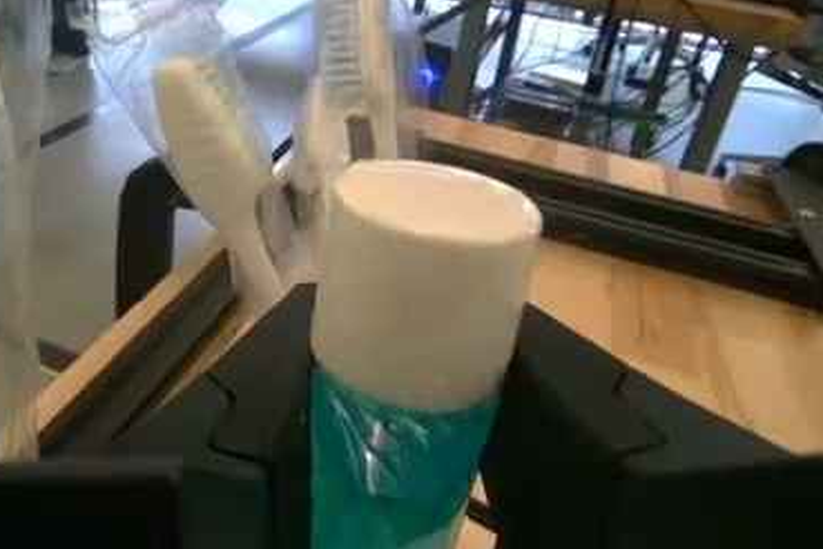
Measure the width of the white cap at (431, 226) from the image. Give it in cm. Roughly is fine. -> about 2 centimeters
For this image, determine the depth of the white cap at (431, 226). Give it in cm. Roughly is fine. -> about 7 centimeters
